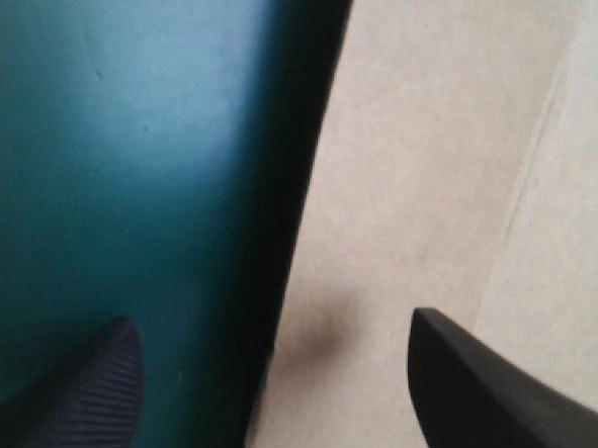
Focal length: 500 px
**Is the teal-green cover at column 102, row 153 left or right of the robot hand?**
left

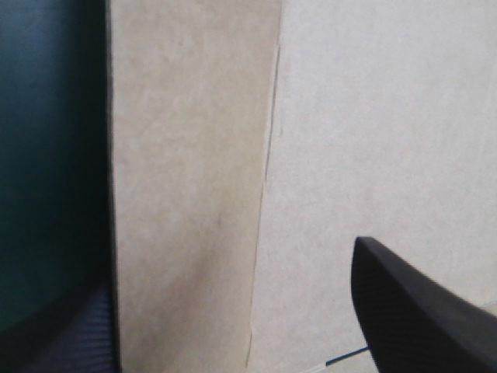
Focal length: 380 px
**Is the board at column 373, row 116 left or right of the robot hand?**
right

